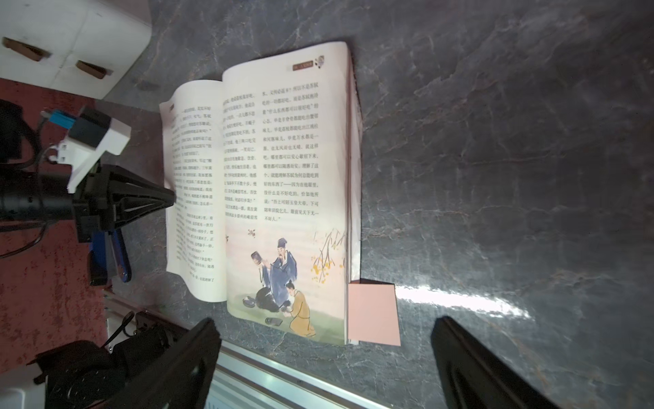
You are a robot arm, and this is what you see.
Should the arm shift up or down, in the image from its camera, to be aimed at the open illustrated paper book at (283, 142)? up
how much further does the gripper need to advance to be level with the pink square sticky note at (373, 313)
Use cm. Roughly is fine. about 8 centimeters
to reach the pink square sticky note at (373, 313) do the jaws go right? yes
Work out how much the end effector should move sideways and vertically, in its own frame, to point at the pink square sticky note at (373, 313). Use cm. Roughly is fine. 5 centimeters right and 9 centimeters down
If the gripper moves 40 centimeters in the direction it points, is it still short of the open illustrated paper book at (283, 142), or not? no
